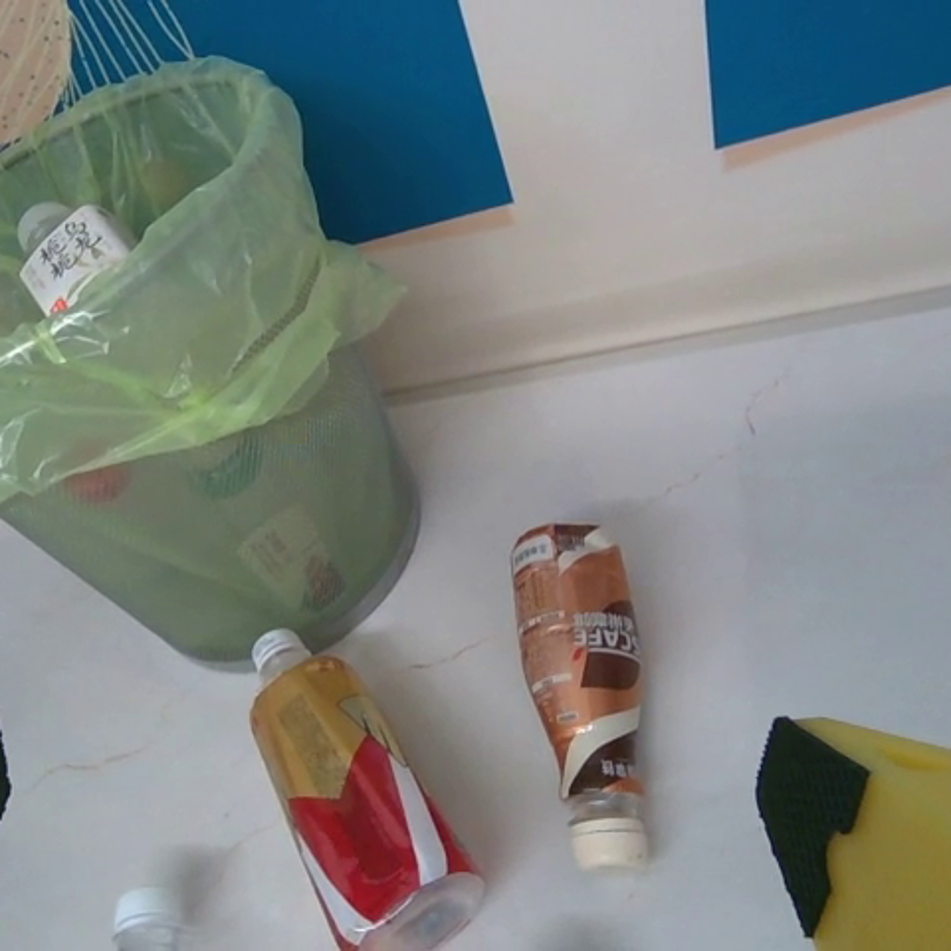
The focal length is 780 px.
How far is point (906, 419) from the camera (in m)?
0.445
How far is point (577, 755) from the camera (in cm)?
35.5
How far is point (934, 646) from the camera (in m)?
0.363
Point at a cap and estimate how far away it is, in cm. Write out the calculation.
Location: (605, 843)
Opposite edges: (573, 845), (646, 841)
Size in the image = √((646 - 573)² + (845 - 841)²) = 73 px
True size ≈ 3.1 cm
Depth = focal length · true size / size in the image = 780 · 3.1 / 73 = 33.1 cm
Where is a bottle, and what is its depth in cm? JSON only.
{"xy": [399, 886], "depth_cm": 31.9}
